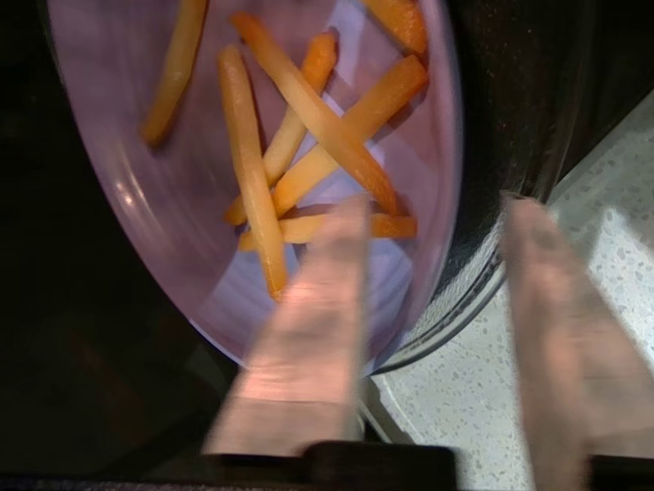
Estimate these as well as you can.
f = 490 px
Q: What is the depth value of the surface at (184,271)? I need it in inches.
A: ~8.3 in
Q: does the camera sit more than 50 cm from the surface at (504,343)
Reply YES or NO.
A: NO
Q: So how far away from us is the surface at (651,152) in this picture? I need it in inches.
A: ~5.8 in
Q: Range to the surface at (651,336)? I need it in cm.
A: ~16.5 cm
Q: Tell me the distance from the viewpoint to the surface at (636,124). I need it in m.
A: ~0.145 m
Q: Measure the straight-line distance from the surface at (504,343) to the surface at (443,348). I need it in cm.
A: ~3.8 cm
